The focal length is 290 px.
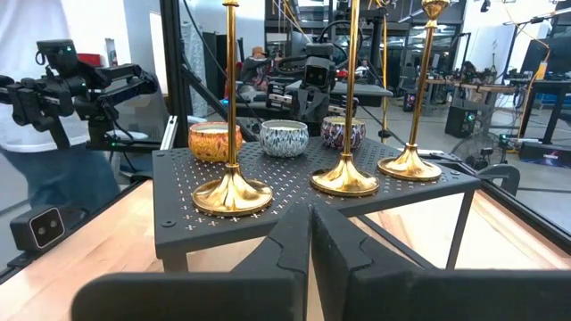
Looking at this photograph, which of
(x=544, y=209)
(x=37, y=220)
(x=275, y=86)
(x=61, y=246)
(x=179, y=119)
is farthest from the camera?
(x=544, y=209)

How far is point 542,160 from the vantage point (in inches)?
133.75

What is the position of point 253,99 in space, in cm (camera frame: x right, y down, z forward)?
(-13.7, -29.8, 135.4)

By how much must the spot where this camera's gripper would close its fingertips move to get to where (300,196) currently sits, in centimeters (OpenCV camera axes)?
(0.5, 1.1, 15.0)

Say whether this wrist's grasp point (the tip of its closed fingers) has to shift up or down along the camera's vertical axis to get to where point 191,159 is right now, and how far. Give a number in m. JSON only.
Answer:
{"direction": "up", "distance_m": 0.023}

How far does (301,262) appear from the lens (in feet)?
0.198

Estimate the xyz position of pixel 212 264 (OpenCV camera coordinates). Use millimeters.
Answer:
(-92, 132, 377)

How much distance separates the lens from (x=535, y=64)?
3.507 meters

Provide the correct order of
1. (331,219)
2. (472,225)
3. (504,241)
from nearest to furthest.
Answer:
(331,219) → (504,241) → (472,225)

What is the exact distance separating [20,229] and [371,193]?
42.6 cm

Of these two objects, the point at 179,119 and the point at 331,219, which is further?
the point at 179,119

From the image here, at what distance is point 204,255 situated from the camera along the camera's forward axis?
394 mm

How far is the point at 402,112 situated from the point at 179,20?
20.137 ft

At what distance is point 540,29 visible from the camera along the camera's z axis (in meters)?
3.644

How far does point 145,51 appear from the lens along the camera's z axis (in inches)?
170.77

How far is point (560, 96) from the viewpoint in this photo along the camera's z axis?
131.13 inches

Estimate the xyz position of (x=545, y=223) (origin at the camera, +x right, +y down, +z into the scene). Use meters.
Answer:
(0.423, 0.097, 0.461)

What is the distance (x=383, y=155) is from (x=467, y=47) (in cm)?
559.1

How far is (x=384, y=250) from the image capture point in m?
0.067

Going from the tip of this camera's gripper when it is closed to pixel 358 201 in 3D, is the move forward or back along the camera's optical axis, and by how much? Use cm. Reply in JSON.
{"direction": "forward", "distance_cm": 14.3}

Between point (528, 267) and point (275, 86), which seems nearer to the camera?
point (528, 267)

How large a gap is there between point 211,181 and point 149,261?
0.180 m

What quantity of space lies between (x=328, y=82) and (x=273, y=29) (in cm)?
555.0

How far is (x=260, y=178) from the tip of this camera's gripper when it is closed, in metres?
0.188

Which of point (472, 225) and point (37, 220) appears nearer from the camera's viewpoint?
point (37, 220)

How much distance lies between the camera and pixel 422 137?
445.0cm

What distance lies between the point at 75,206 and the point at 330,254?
1.672ft
